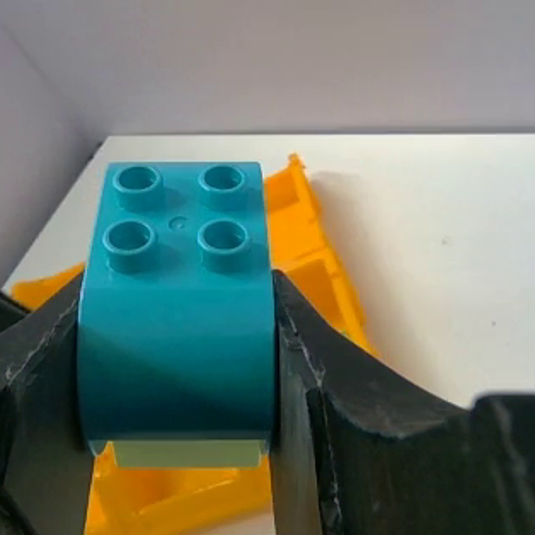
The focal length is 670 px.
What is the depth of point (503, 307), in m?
0.563
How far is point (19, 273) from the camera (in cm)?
92.3
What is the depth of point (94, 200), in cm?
95.2
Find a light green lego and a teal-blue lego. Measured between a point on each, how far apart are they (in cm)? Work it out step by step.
Light green lego: at (188, 450), depth: about 11.1 cm
Teal-blue lego: at (181, 290), depth: about 11.0 cm
Difference in the image plane: about 2.7 cm
Depth difference = 11.1 - 11.0 = 0.1 cm
Total distance = sqrt(difference in the image plane^2 + depth difference^2) = sqrt(2.7^2 + 0.1^2) = 2.7 cm
